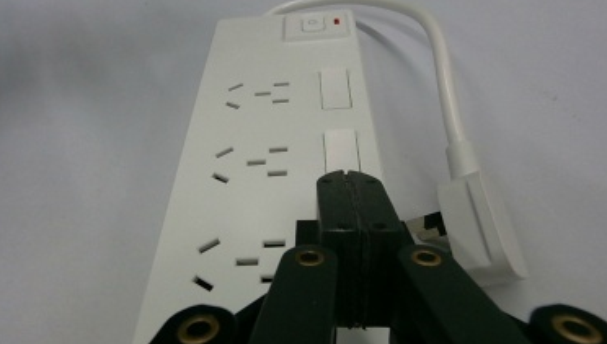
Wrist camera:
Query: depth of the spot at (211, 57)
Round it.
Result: 8 inches
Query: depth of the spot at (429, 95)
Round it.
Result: 8 inches
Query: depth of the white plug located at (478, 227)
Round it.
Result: 4 inches
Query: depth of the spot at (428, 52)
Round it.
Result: 9 inches
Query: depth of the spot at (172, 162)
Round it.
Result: 7 inches
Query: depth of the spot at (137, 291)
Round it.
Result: 6 inches
